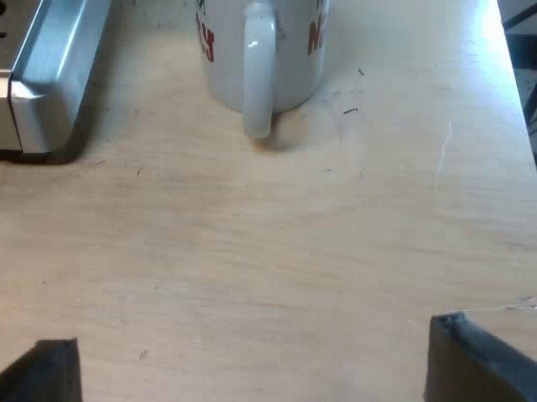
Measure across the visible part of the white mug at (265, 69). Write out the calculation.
Real span ≈ 7.4 cm
Edges: (204, 69), (322, 69)
Span in the image = 322 - 204 = 118 px
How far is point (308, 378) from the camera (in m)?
0.278
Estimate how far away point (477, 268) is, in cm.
30.8
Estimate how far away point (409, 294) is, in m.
0.301
